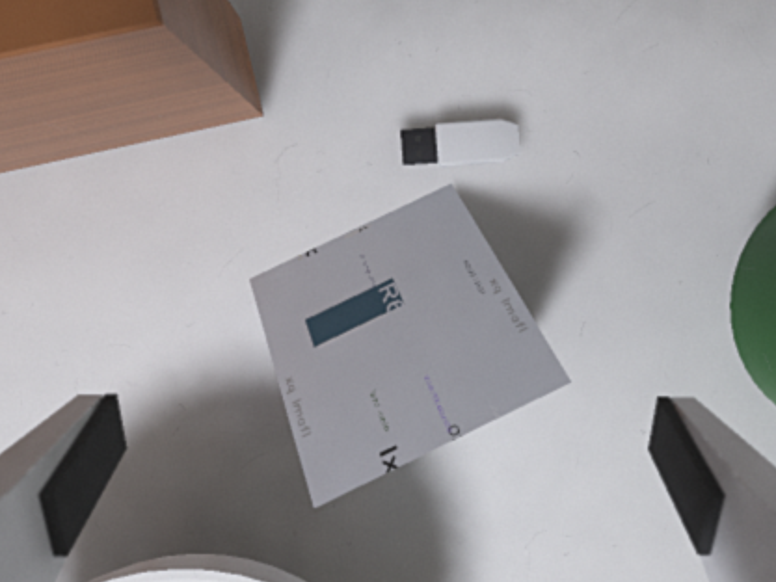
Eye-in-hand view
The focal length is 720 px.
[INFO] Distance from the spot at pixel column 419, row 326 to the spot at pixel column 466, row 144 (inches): 2.6 inches
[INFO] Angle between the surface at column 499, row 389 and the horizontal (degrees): 43 deg
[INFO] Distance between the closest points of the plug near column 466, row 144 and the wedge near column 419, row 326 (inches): 0.2 inches
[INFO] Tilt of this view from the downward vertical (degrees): 6 deg
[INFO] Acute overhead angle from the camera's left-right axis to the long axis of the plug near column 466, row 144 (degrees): 5 deg
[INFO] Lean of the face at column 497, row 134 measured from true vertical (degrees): 87 deg
